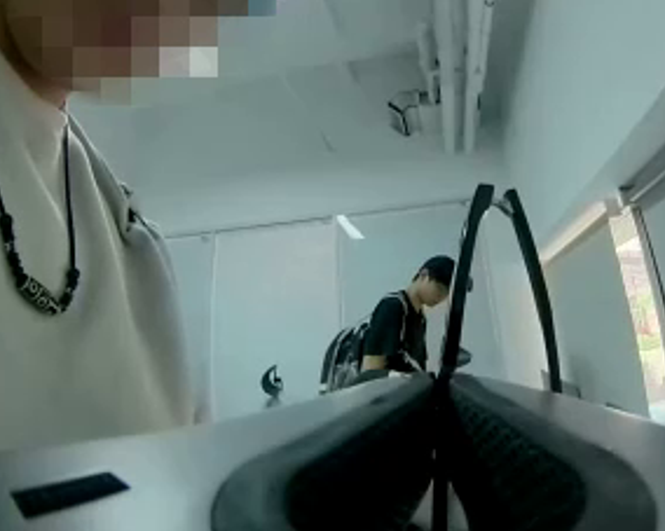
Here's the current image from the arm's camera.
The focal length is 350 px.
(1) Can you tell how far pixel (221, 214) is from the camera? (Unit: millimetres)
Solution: ~2956 mm
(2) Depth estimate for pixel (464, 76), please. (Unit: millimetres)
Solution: ~1824 mm
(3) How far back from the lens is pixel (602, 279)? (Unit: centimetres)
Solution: ~124.9 cm
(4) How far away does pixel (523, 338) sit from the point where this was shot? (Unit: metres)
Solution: ~2.085 m
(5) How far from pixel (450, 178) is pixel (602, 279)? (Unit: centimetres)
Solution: ~150.0 cm
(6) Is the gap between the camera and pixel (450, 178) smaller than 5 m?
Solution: yep
